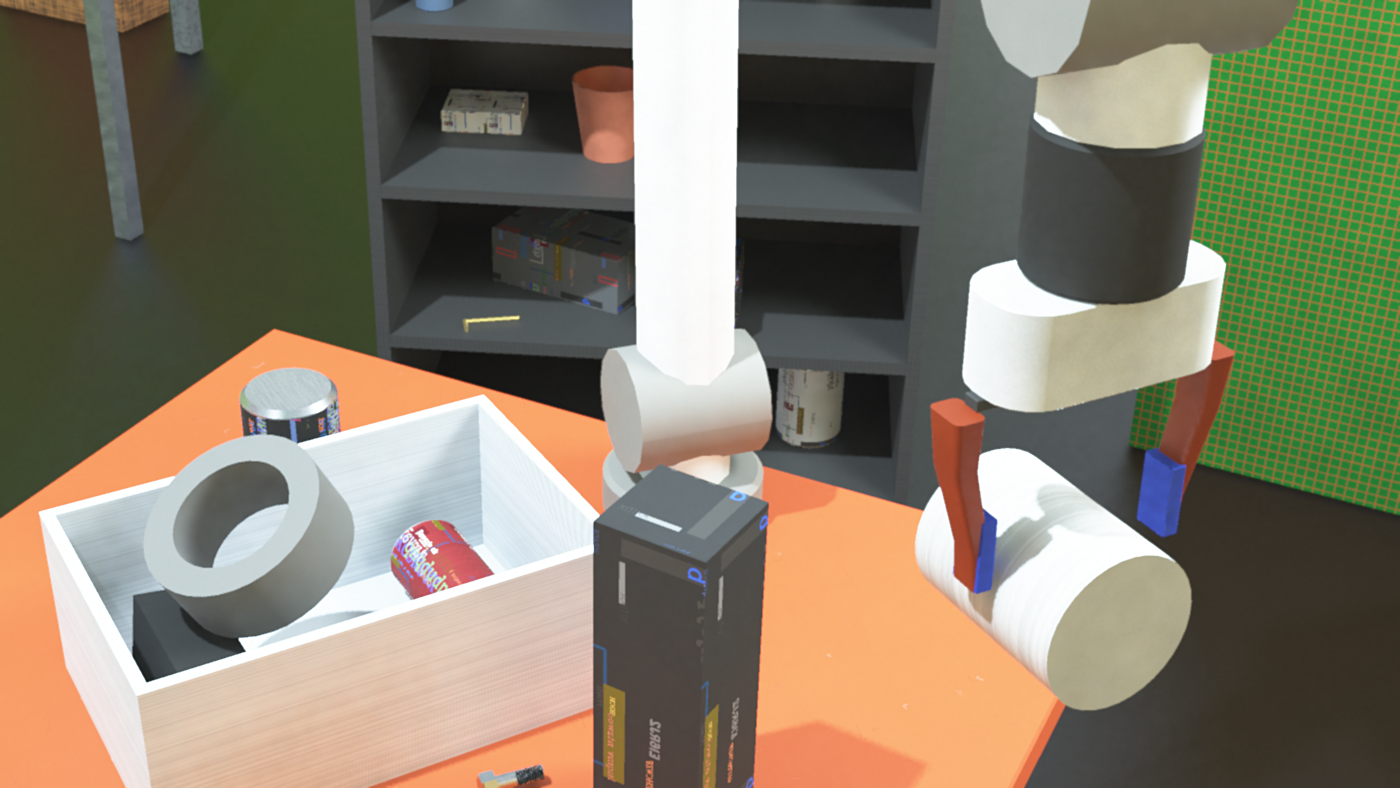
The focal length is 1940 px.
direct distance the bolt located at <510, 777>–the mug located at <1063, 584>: 0.44 meters.
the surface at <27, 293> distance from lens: 3.01 meters.
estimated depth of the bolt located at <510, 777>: 1.16 meters.
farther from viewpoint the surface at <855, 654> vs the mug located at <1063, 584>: The surface at <855, 654>.
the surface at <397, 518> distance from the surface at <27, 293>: 1.89 meters.
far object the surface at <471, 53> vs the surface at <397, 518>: The surface at <471, 53>.
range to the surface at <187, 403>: 1.54 meters.
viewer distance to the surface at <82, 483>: 1.44 meters.
